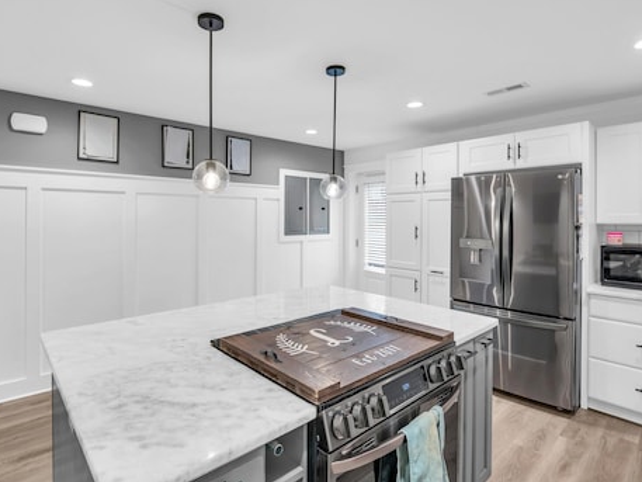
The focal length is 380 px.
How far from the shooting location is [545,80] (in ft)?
8.61

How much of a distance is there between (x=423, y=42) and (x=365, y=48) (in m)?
0.32

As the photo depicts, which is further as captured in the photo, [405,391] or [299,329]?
[299,329]

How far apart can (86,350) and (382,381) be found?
121 cm

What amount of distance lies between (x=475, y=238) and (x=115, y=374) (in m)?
2.88

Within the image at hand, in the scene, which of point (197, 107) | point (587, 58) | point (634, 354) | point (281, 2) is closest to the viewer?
point (281, 2)

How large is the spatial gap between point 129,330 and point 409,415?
1337 millimetres

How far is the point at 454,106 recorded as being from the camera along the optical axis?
3.27 meters

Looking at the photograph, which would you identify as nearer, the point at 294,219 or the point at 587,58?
the point at 587,58

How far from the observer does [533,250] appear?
9.70 feet

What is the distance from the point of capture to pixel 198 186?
1906 millimetres

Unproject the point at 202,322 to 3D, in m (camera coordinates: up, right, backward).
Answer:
(-0.43, -0.62, -2.01)

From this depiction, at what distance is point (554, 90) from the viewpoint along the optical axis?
9.27ft

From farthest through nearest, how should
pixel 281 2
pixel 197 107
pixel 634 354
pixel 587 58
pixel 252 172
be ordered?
pixel 252 172
pixel 197 107
pixel 634 354
pixel 587 58
pixel 281 2

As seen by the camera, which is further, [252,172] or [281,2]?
[252,172]

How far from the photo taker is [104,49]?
216 centimetres

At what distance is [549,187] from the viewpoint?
112 inches

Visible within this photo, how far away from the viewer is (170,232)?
3.85 m

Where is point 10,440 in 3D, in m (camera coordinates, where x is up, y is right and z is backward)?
(-1.31, -2.05, -2.54)

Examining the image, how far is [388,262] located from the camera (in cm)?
420

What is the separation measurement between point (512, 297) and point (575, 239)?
2.10 feet

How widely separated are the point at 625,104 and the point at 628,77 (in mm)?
585

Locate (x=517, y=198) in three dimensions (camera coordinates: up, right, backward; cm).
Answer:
(34, 158, -301)
